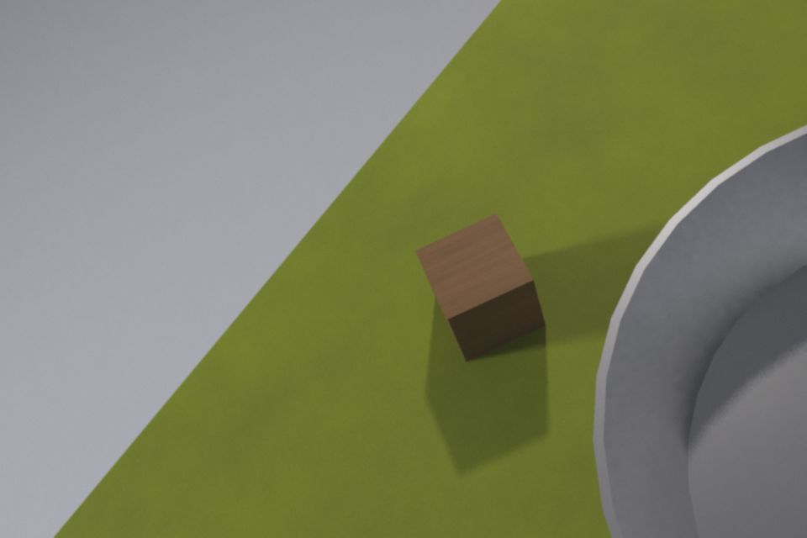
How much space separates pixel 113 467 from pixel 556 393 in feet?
0.574

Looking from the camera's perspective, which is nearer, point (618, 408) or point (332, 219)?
point (618, 408)

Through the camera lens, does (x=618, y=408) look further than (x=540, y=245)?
No

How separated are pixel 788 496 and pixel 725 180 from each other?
10.4 cm

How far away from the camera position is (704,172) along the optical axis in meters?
0.376

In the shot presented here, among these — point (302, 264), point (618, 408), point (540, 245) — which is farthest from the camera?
point (302, 264)

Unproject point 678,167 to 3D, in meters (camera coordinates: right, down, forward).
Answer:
(0.111, -0.041, 0.380)

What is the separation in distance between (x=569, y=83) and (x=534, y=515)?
195mm

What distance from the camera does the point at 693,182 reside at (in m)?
0.374

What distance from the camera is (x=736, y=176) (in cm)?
31.9

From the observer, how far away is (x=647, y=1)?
0.434 m

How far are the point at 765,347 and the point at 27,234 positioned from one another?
1.382 metres

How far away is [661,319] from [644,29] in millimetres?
169

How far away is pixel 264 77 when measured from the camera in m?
1.559

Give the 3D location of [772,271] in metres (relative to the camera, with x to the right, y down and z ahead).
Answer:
(0.131, 0.001, 0.336)

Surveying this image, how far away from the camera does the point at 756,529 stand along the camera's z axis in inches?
11.62

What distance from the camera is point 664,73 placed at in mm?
408

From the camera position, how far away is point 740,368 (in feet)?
1.065

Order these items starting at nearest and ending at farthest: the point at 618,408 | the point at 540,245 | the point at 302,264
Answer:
the point at 618,408 < the point at 540,245 < the point at 302,264

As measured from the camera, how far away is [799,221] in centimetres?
33.2

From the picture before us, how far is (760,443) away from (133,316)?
116.3 cm

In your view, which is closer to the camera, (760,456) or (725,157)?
(760,456)

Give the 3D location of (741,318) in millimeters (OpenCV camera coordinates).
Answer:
(119, 17, 334)
